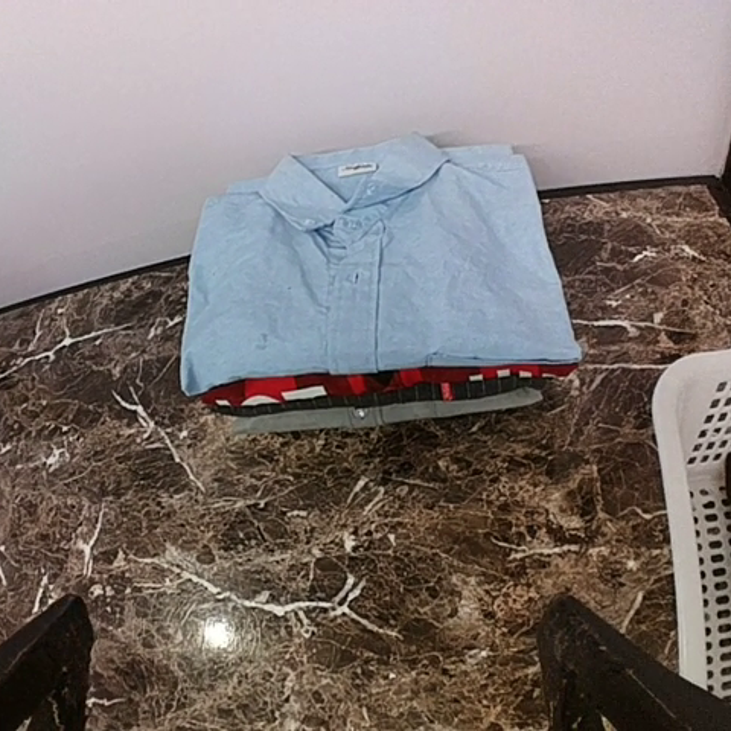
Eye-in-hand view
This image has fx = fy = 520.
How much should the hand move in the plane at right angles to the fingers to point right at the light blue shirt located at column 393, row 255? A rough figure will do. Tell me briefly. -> Shift 5 cm right and 1 cm up.
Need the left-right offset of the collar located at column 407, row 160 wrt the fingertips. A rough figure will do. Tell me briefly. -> Should be 7 cm right.
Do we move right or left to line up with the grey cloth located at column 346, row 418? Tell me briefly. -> Right, that's it.
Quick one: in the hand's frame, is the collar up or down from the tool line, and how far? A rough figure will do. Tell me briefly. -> Go 7 cm up.
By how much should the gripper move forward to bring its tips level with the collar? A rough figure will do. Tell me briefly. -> The collar: 36 cm.
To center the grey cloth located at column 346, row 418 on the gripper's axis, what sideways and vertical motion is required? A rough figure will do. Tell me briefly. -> The gripper should go 2 cm right and 12 cm down.
